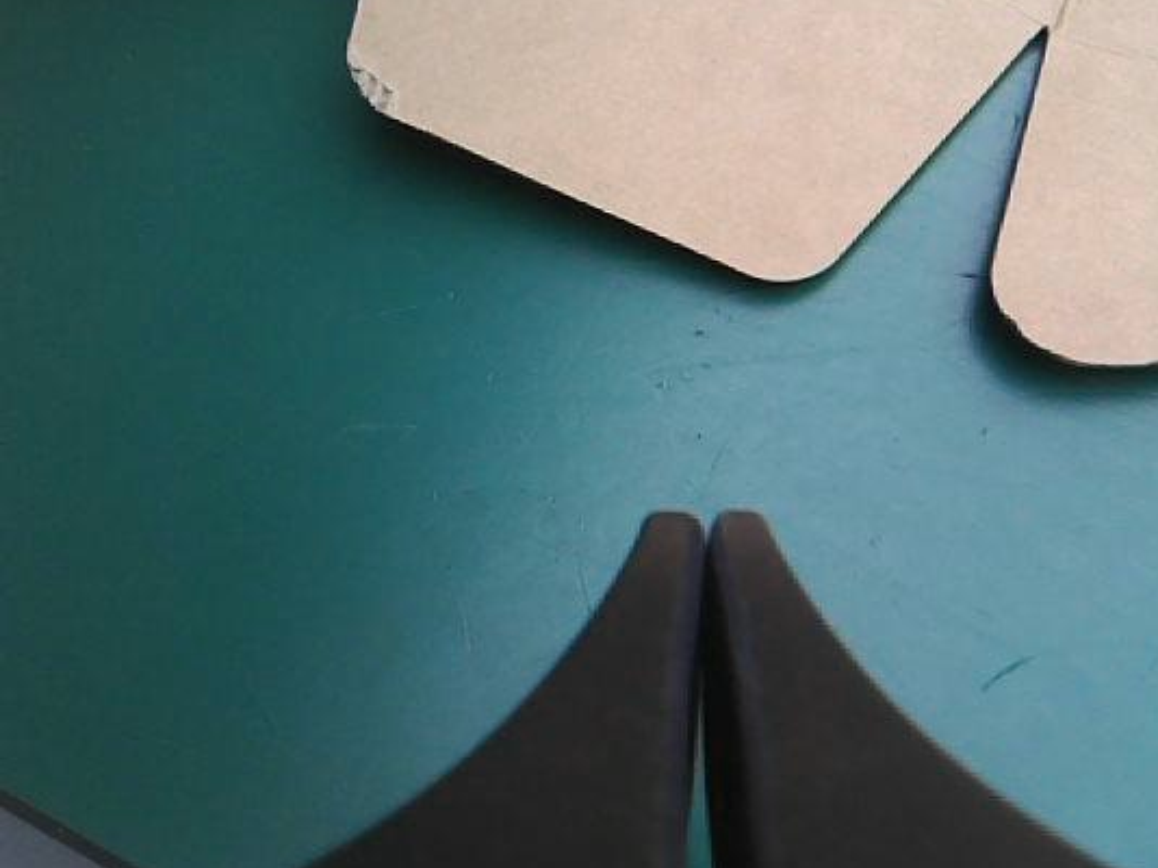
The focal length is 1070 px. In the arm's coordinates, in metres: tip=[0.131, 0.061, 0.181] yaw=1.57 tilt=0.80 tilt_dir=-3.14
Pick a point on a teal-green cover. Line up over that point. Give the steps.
Teal-green cover: at (326, 489)
Where the gripper would land: (692, 687)
Error right in the picture: about -0.080 m
Error up in the picture: about 0.039 m
Picture right, in the arm's axes = (cos(yaw), sin(yaw)) = (cos(1.57), sin(1.57)) = (0.001, 1.000)
Picture up, in the arm's axes = (-sin(yaw), cos(yaw)) = (-1.000, 0.001)
Move = error right * picture right + error up * picture up = -0.080 * (0.001, 1.000) + 0.039 * (-1.000, 0.001) = (-0.039, -0.080) m
Goal = tip + move = (0.131, 0.061) + (-0.039, -0.080) = (0.092, -0.019) m
Distance to move = sqrt((-0.039)^2 + (-0.080)^2) = 0.089 m
Lined up before the move (within 0.02 m)? 0.089 >= 0.02, so no
